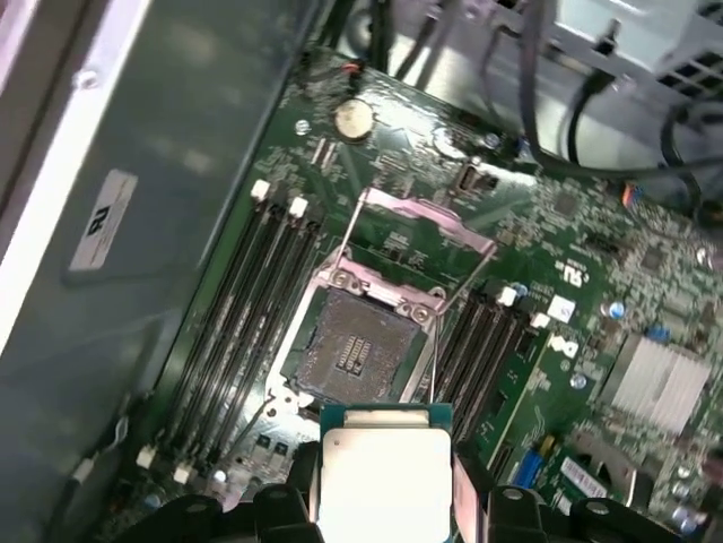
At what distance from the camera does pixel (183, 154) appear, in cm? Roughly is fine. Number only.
16
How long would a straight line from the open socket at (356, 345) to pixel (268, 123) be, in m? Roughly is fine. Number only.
0.13
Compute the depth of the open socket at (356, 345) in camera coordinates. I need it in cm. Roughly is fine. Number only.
24
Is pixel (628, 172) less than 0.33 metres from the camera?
yes
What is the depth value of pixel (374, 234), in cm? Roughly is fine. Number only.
24
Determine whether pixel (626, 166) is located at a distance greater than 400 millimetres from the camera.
no
